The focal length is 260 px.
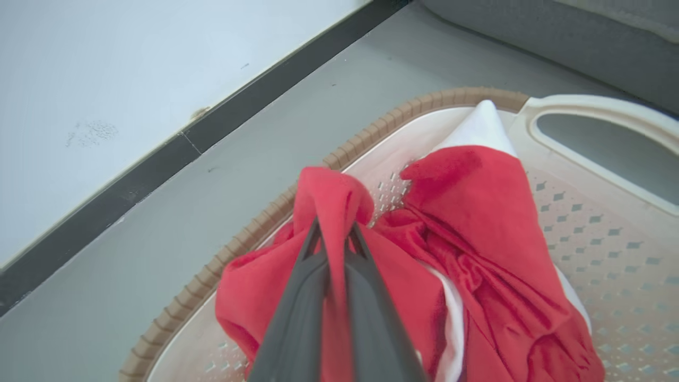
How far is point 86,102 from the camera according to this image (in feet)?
0.855

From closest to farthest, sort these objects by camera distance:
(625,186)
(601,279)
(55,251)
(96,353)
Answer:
1. (625,186)
2. (601,279)
3. (96,353)
4. (55,251)

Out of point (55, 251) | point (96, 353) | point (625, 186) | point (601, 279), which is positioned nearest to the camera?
point (625, 186)

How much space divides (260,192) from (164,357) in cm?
21.5

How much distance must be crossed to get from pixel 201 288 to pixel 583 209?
0.721 ft

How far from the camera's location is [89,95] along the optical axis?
0.259 m

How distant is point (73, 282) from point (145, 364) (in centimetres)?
28.2

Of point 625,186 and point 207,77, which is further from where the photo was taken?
point 207,77

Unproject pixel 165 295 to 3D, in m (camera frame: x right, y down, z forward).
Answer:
(-0.187, 0.122, 0.275)

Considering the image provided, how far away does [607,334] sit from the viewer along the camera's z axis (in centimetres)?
15.4

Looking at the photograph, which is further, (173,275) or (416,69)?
(416,69)

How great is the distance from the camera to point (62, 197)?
11.70 inches

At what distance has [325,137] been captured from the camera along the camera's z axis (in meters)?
0.366

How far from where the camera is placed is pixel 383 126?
164 mm

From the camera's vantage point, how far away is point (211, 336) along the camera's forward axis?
15.1cm

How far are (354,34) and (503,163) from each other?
41.4cm

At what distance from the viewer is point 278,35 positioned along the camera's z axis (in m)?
0.372

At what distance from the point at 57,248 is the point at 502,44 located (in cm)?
70.8

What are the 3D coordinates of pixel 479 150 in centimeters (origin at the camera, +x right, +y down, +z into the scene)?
(8.1, -1.8, 14.9)

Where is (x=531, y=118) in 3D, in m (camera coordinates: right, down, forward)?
(0.110, -0.037, 0.145)

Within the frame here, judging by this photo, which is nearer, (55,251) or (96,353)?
(96,353)

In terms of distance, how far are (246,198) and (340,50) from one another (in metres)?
0.313

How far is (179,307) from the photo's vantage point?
0.414 ft
